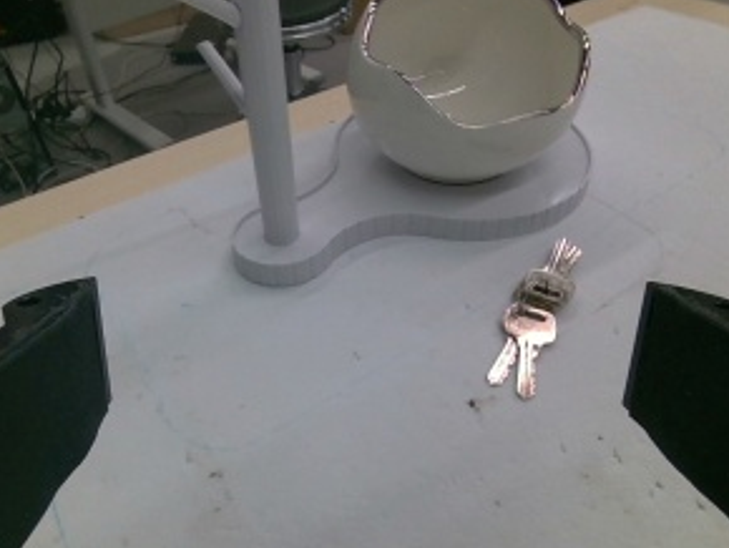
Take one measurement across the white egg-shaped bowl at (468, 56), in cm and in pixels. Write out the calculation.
Actual size ≈ 12.5 cm
Opposite edges: (352, 43), (576, 109)
Apparent size = √((576 - 352)² + (109 - 43)²) = 234 px
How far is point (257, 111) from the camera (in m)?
0.253
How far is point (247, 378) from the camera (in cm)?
25.8
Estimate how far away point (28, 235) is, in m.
0.369
